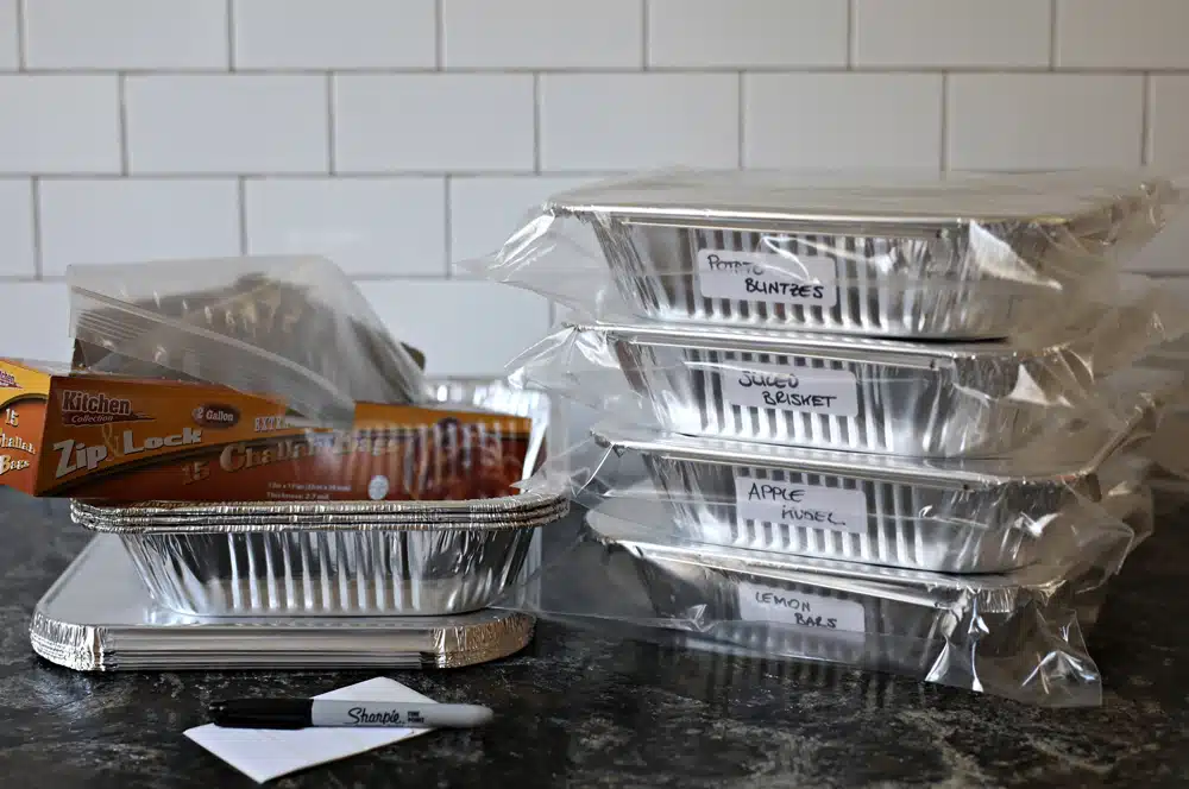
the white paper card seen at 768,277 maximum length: 7.1 centimeters
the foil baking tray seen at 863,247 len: 30.8 centimeters
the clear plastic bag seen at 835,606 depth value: 107.5 centimeters
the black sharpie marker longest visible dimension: 14.0 centimeters
